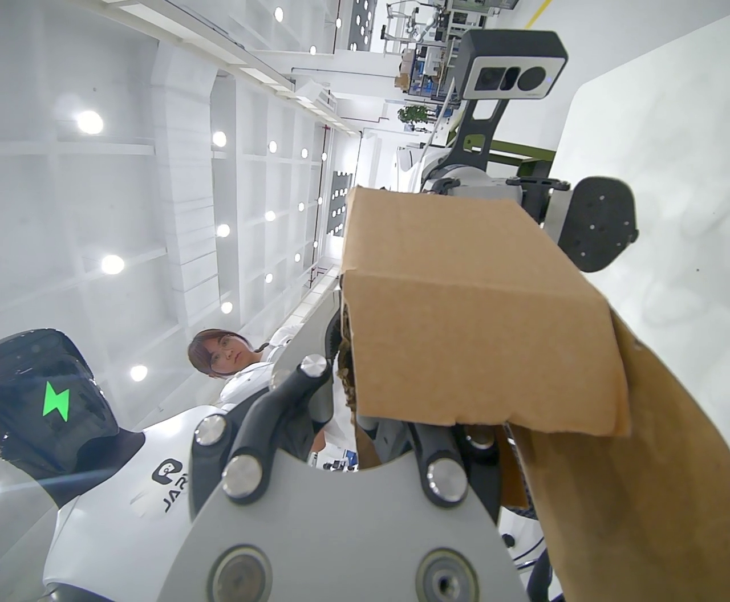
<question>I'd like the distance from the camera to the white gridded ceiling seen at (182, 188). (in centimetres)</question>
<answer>I'd say 393 cm.</answer>
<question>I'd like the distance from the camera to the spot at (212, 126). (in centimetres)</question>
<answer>I'd say 440 cm.</answer>
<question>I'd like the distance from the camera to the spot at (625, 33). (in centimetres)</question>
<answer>I'd say 101 cm.</answer>
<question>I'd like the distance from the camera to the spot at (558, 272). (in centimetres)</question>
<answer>I'd say 8 cm.</answer>
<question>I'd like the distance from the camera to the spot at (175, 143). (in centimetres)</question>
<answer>I'd say 369 cm.</answer>
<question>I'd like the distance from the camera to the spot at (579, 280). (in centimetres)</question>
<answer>I'd say 8 cm.</answer>
